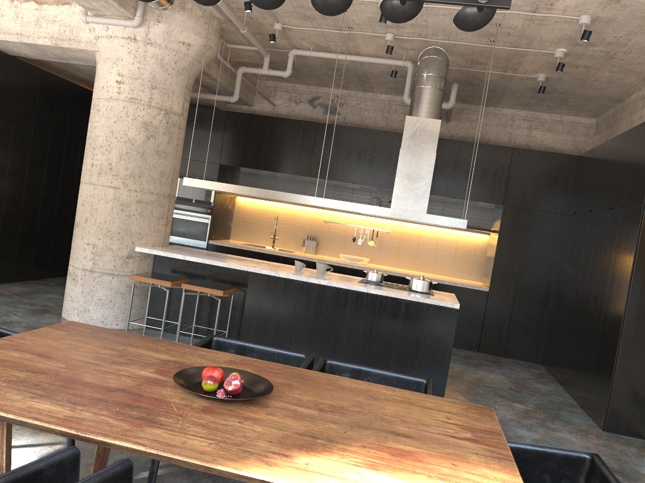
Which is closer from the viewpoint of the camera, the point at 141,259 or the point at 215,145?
the point at 141,259

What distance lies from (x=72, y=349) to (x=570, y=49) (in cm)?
574

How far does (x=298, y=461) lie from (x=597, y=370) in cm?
481

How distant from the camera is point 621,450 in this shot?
190 inches

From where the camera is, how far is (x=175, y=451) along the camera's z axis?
1798 mm

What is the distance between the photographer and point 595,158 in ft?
23.0

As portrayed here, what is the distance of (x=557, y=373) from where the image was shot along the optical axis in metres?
7.13

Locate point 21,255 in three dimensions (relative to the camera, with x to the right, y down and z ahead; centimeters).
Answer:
(-428, 19, 794)

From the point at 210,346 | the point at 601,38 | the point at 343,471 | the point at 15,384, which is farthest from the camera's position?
the point at 601,38

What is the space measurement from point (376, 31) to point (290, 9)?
3.35 ft

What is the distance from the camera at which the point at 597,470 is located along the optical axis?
236 centimetres

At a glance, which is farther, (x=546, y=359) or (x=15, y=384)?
(x=546, y=359)

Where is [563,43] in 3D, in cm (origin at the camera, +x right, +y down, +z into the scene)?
(253, -209, 587)

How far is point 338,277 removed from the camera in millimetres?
6317

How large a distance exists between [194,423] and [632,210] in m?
4.97

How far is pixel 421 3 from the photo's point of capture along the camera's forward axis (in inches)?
94.3

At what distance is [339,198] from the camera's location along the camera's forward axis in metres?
9.51

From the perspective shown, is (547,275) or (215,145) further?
(215,145)

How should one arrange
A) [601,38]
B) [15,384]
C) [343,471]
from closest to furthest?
1. [343,471]
2. [15,384]
3. [601,38]

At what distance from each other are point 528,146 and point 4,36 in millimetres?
7442

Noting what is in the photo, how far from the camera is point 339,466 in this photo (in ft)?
6.16

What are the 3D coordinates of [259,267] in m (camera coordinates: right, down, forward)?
(-0.68, 0.28, 5.98)

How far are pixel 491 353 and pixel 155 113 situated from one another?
221 inches
